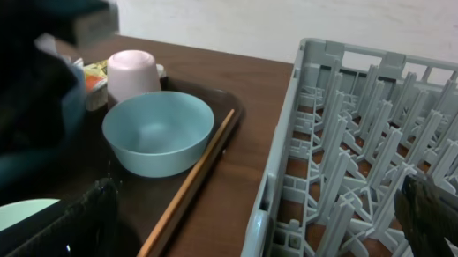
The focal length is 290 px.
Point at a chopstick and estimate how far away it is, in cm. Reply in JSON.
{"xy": [160, 230], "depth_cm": 24.7}
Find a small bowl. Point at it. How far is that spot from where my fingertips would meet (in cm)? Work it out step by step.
Where the fingertips would meet: pixel (251, 202), depth ≈ 9.5 cm
Small bowl: pixel (158, 125), depth ≈ 37.1 cm
Forward = object depth - fingertip depth = 37.1 - 9.5 = 27.6 cm
Right of the fingertips ≈ -12.2 cm
Down from the fingertips ≈ 0.2 cm
Total distance = sqrt(forward^2 + right^2 + down^2) = sqrt(27.6^2 + (-12.2)^2 + 0.2^2) = 30.2 cm
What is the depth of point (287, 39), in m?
0.596
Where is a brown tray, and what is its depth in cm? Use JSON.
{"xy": [87, 164], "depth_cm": 31.0}
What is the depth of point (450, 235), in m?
0.072
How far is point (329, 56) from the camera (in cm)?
46.9
